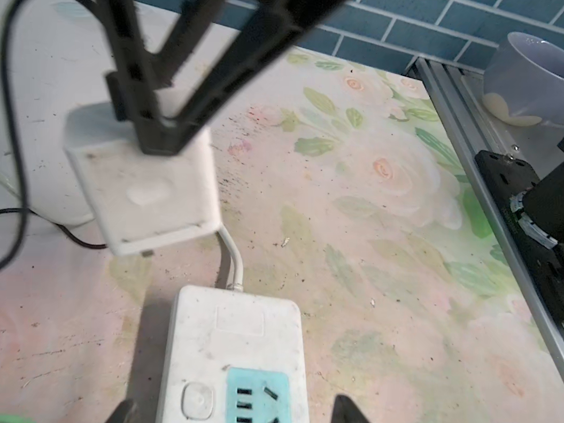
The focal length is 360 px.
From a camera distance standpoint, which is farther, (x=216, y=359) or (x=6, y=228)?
(x=6, y=228)

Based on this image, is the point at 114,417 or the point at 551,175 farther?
the point at 551,175

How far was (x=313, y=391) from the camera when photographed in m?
0.23

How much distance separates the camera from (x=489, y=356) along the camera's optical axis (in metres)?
0.30

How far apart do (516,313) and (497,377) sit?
7.1 cm

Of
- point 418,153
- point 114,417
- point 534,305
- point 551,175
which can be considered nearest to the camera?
point 114,417

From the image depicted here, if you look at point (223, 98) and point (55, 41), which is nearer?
point (223, 98)

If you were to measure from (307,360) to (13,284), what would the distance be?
0.642 feet

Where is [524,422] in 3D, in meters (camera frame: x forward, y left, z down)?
(0.278, -0.165, 0.136)

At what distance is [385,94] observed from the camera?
0.51 metres

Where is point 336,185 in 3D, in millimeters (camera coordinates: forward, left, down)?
(362, -50, -23)

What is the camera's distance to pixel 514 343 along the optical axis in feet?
1.05

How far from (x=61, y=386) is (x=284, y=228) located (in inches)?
7.45

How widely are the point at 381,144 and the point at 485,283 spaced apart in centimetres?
16.8

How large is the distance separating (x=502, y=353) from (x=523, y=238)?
0.13 meters

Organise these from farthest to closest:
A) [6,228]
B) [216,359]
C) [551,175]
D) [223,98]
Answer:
1. [551,175]
2. [6,228]
3. [216,359]
4. [223,98]

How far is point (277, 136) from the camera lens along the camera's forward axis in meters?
0.38

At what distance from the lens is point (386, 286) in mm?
308

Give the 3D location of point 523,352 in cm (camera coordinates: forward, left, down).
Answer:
(31.7, -18.7, 10.4)

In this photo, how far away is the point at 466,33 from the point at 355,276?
1.563ft

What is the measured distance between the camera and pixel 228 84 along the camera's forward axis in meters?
0.11

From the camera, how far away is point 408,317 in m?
0.30

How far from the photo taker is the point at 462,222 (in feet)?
1.28
